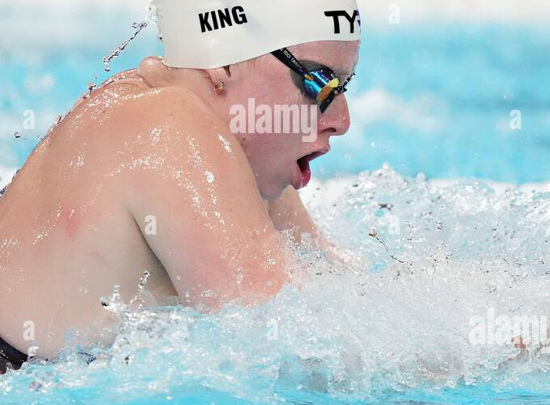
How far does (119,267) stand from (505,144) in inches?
206

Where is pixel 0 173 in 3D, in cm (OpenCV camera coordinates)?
(-86, -9, 837)

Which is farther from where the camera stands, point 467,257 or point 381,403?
point 467,257

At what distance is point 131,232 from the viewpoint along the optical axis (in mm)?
4279

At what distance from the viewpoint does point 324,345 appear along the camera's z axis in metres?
4.53

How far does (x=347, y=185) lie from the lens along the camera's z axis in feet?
23.6

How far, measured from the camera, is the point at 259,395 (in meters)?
4.68

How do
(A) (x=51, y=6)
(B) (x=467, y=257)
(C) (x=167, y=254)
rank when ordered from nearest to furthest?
(C) (x=167, y=254), (B) (x=467, y=257), (A) (x=51, y=6)

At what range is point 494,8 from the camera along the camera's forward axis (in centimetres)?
1306

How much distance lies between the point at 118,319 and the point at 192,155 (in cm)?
35

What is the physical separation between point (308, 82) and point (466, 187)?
6.15 ft

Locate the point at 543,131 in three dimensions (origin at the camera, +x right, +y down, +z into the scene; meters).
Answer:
(0.98, -0.26, 9.78)

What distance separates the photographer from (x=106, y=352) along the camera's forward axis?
14.9 feet

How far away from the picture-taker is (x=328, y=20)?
15.4ft

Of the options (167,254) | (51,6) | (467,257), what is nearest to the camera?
(167,254)

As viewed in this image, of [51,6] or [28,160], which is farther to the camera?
[51,6]

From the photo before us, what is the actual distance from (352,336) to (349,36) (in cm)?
57

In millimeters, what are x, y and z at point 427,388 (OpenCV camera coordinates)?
(273, 333, 4815)

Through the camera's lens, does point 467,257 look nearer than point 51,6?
Yes

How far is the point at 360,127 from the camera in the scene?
9.94m

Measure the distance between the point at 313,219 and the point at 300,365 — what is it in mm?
1879

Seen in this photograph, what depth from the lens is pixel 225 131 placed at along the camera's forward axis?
442cm

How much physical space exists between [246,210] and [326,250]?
133 cm
